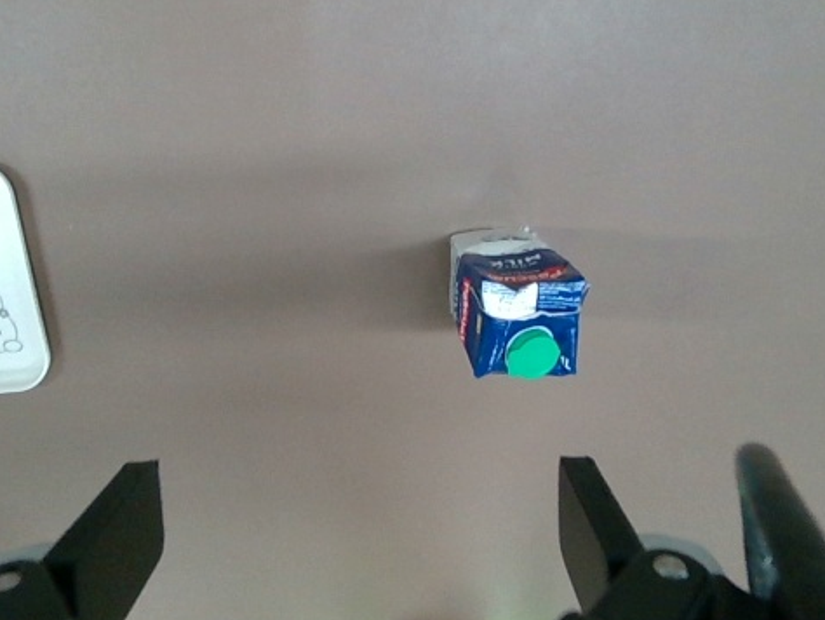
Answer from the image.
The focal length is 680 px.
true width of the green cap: 3.3 centimetres
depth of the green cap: 42.1 centimetres
